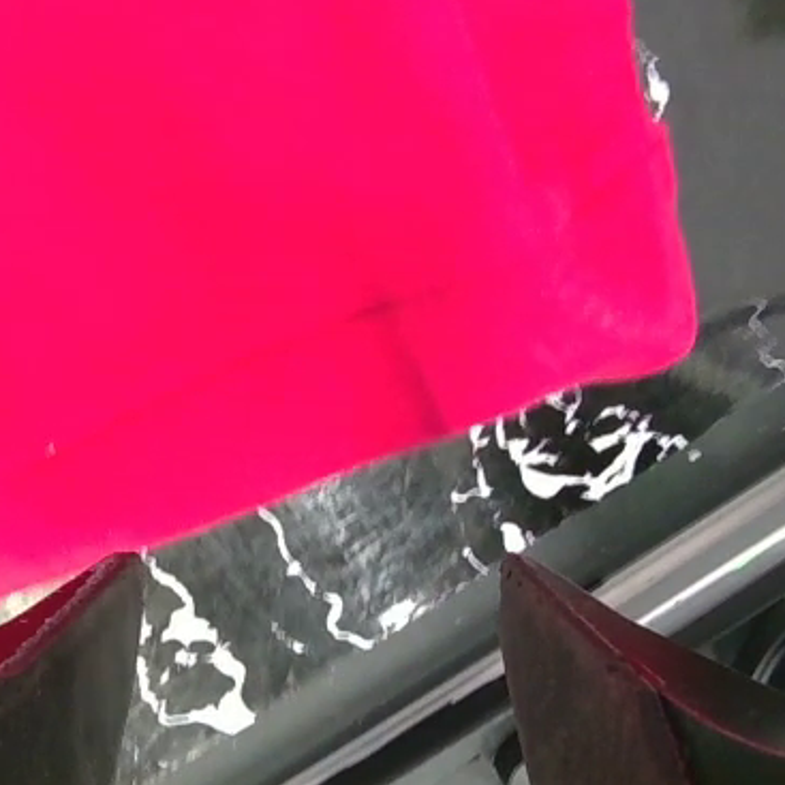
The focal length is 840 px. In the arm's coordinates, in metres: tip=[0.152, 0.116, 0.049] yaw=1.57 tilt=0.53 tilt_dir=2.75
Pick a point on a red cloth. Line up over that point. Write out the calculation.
Red cloth: at (50, 255)
Going straight down, the gripper lands at: (276, 485)
Gap right in the image: about -0.041 m
Gap up in the image: about 0.054 m
Image right, in the arm's axes = (cos(yaw), sin(yaw)) = (cos(1.57), sin(1.57)) = (0.001, 1.000)
Image up, in the arm's axes = (-sin(yaw), cos(yaw)) = (-1.000, 0.001)
Move = gap right * image right + gap up * image up = -0.041 * (0.001, 1.000) + 0.054 * (-1.000, 0.001) = (-0.054, -0.041) m
Target = tip + move = (0.152, 0.116) + (-0.054, -0.041) = (0.098, 0.075) m
Distance to move = sqrt((-0.054)^2 + (-0.041)^2) = 0.068 m
Already lined up (within 0.02 m)? 0.068 >= 0.02, so no
